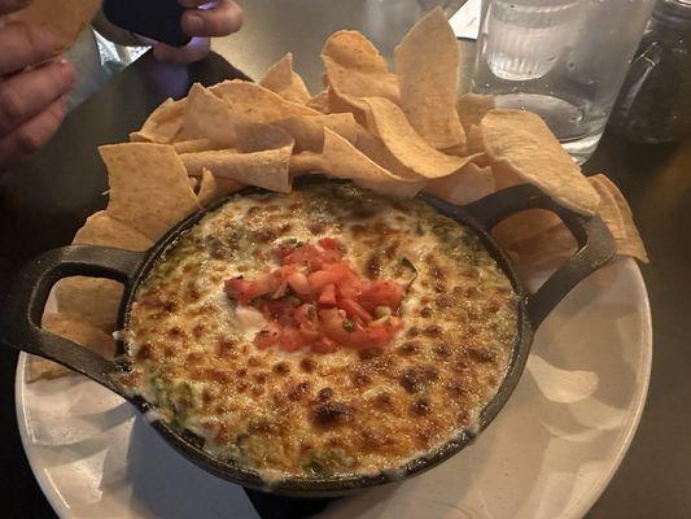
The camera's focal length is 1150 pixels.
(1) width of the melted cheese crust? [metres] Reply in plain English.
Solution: 0.150 meters or so.
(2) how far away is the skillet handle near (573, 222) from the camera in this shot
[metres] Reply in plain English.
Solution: 0.481 meters.
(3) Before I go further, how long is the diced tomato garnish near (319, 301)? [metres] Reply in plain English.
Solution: It comes to about 0.071 meters.
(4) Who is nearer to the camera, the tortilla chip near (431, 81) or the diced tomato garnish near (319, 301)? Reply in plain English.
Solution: That would be the diced tomato garnish.
